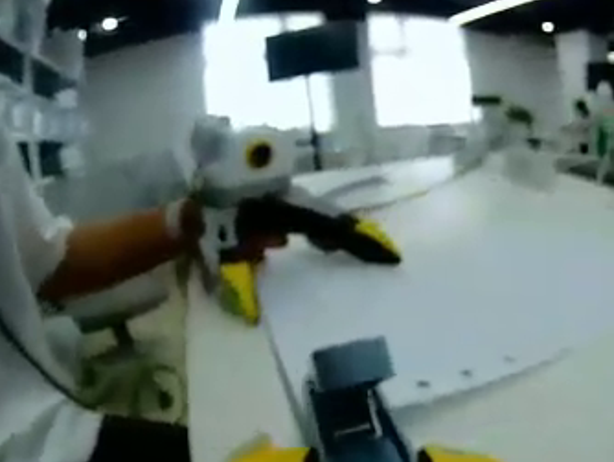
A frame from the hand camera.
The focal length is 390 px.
* **camera-to-spot at pixel (379, 87) distance:** 4.69m.
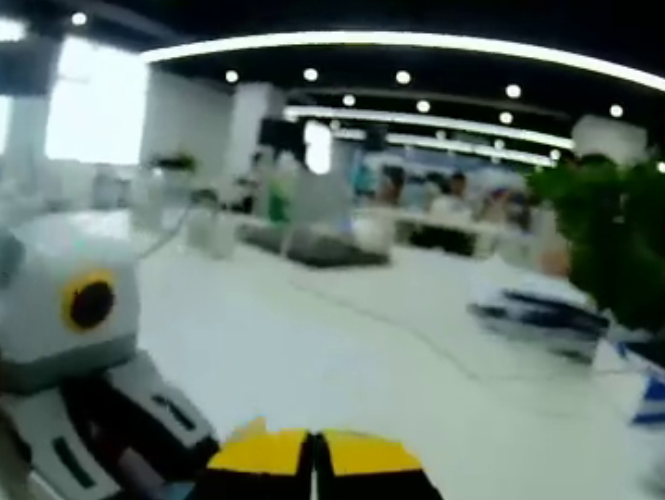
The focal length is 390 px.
* **camera-to-spot at pixel (289, 41) distance:** 4.20m.
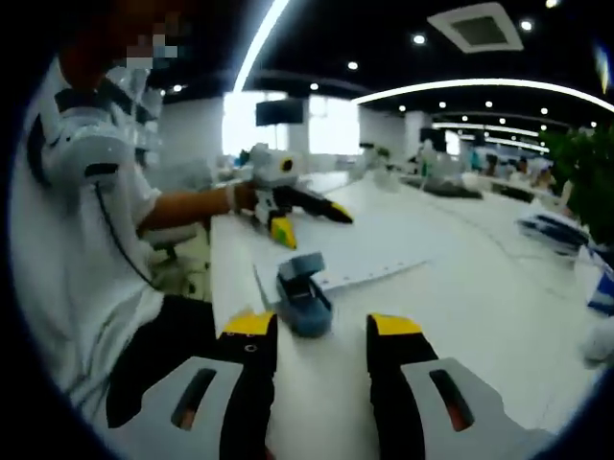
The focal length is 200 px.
* **camera-to-spot at pixel (178, 130) distance:** 3.36m.
